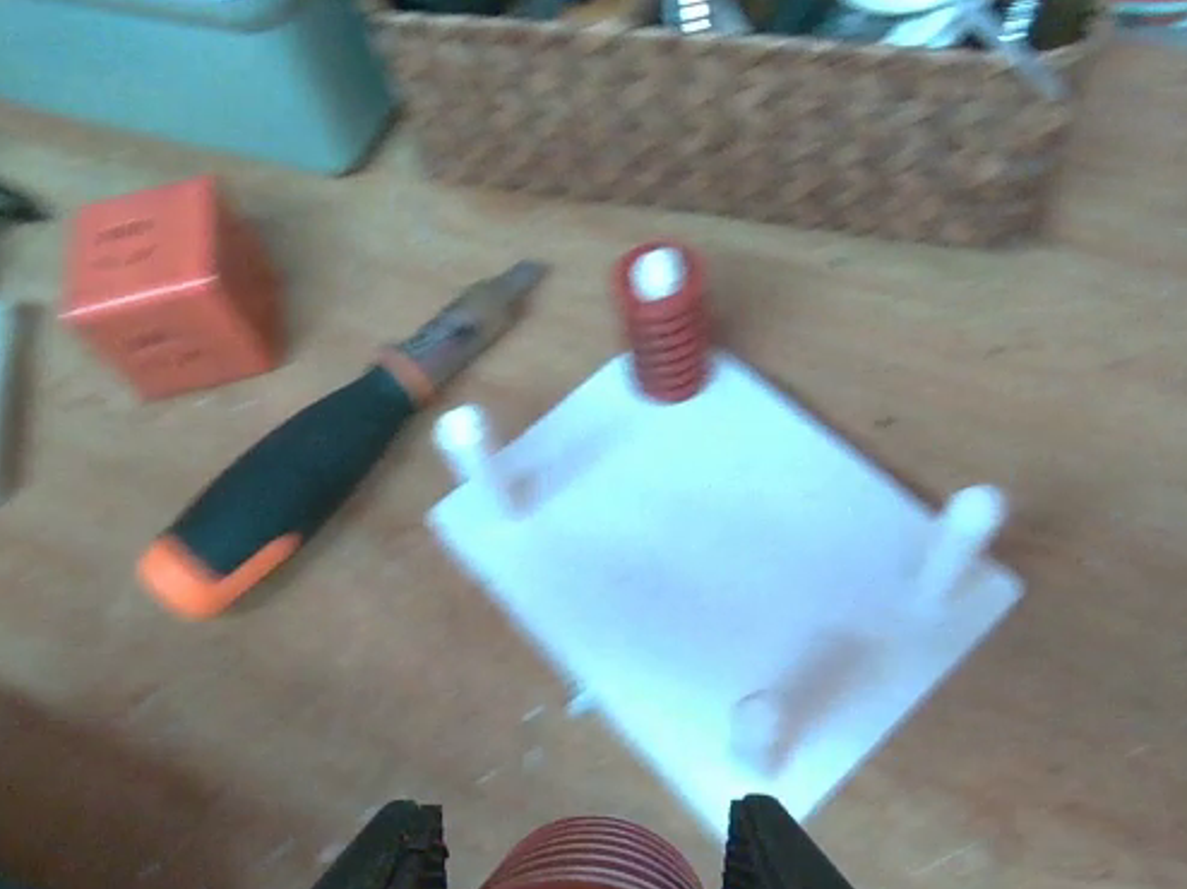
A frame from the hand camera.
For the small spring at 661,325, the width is 3 centimetres.
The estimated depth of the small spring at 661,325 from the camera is 30 centimetres.
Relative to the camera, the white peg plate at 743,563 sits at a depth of 31 centimetres.
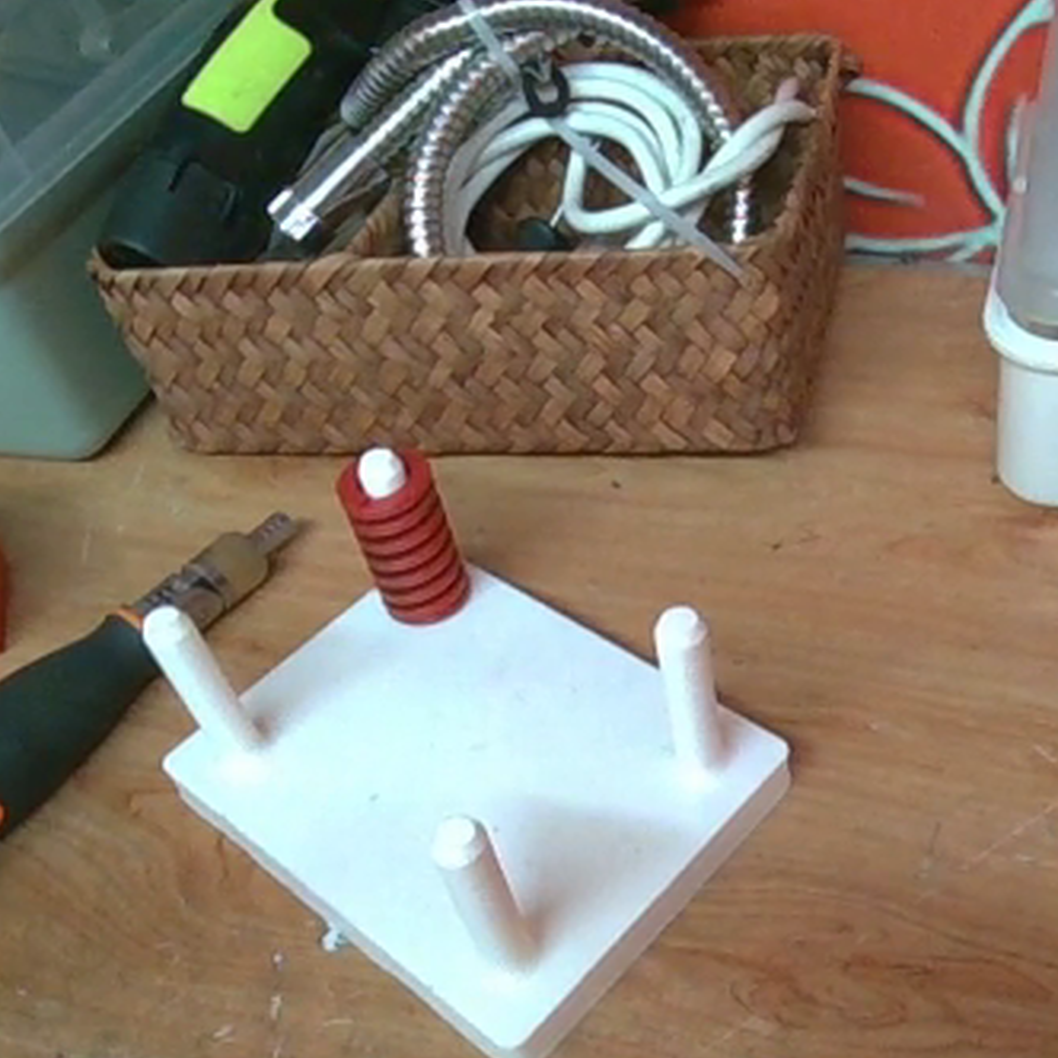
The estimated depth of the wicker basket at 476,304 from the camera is 42 centimetres.
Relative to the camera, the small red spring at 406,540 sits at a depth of 38 centimetres.
